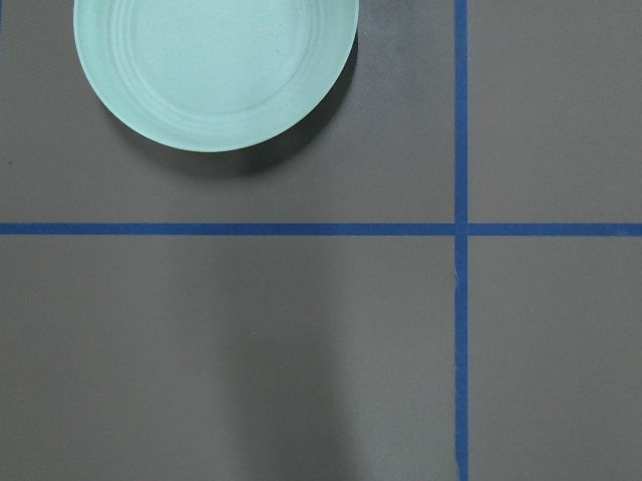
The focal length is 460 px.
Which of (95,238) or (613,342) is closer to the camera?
(613,342)

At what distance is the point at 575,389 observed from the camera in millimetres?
368

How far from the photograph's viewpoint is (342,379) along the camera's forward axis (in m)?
0.381

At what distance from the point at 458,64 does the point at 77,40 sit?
0.310 metres

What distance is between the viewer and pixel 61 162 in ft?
1.319

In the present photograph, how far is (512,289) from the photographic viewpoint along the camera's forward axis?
0.373 m

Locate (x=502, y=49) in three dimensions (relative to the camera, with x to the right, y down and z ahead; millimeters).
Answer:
(148, -155, 378)

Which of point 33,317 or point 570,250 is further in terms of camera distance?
point 33,317

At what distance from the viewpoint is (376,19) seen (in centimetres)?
38.6

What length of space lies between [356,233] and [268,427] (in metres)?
0.177

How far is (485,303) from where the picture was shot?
374 millimetres

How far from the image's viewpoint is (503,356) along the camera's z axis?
372mm

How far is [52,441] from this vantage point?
39.6 cm

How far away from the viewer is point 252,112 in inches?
15.05

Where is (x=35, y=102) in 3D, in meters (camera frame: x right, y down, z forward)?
(-0.251, -0.120, 0.406)

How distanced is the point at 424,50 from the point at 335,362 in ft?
0.880

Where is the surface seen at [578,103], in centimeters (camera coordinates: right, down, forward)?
(20.7, -10.9, 37.2)

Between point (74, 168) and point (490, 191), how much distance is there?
35.2cm

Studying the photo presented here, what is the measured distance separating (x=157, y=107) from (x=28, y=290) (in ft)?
0.639

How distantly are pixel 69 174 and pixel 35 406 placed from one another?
0.665 feet

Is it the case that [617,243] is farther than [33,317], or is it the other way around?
[33,317]
